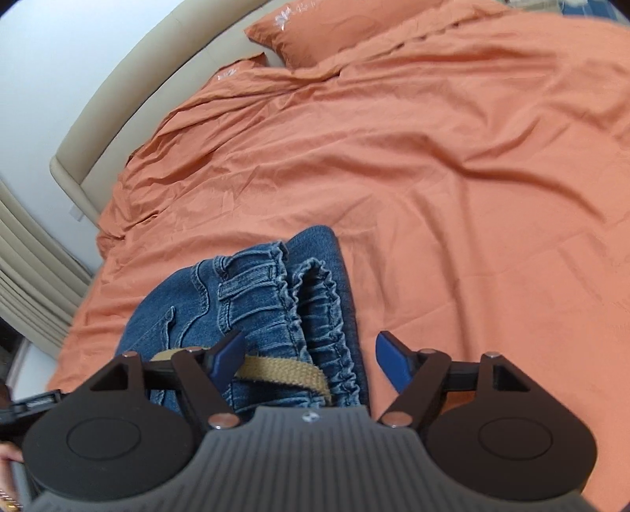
nearer the camera? the spot at [184, 160] or the spot at [92, 251]
1. the spot at [184, 160]
2. the spot at [92, 251]

1.

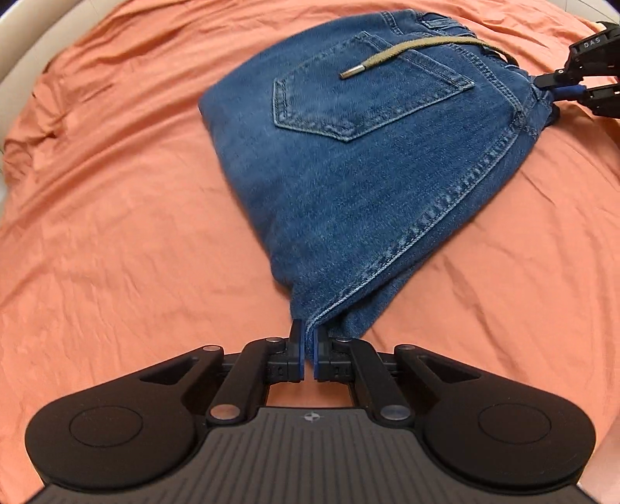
nearer the camera? the spot at [221, 35] or the spot at [199, 320]
1. the spot at [221, 35]
2. the spot at [199, 320]

2.

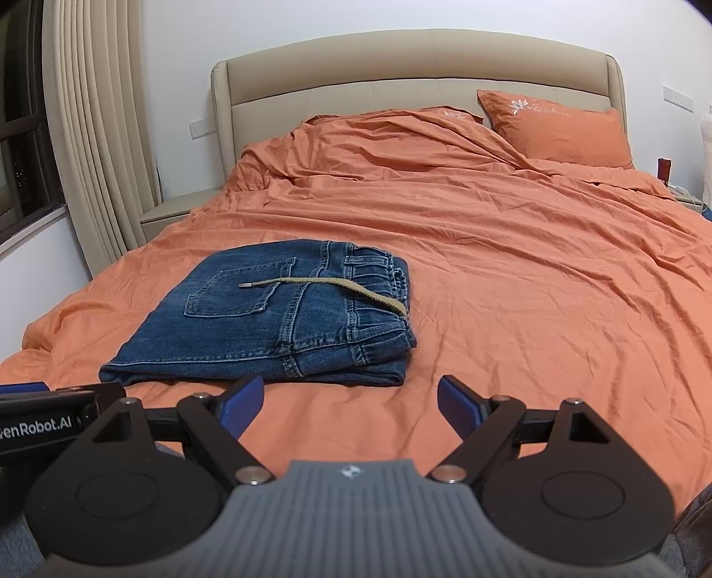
nearer the camera? the spot at [111, 430] or the spot at [501, 62]
1. the spot at [111, 430]
2. the spot at [501, 62]

1.

